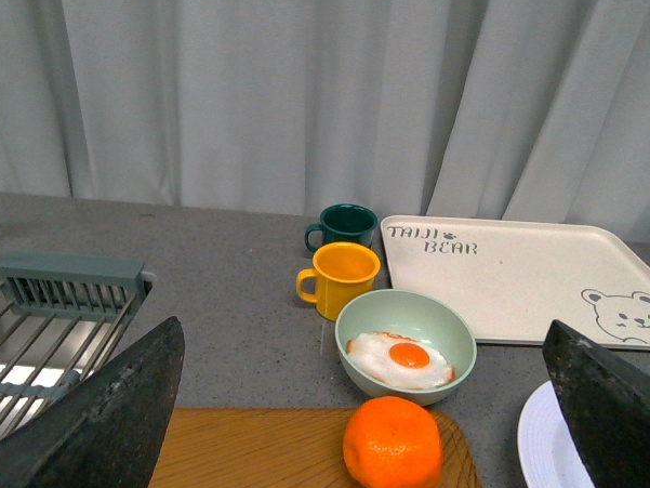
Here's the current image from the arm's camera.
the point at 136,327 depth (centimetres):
47.8
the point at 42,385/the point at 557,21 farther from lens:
point at 557,21
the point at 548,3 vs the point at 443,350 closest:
point at 443,350
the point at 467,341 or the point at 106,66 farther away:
point at 106,66
